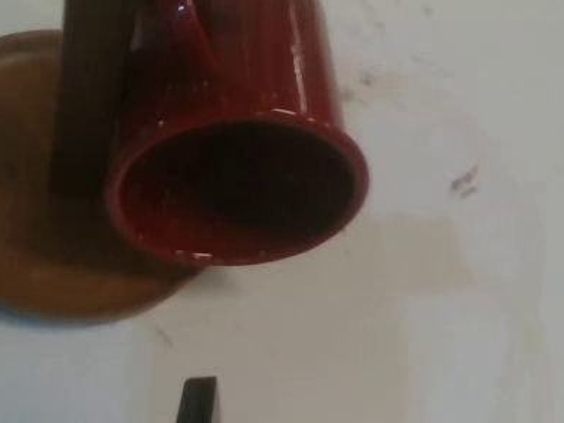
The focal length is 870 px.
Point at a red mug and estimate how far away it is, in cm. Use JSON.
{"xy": [236, 170], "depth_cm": 38.1}
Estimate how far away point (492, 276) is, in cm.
45.1
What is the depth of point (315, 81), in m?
0.31
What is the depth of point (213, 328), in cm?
39.5
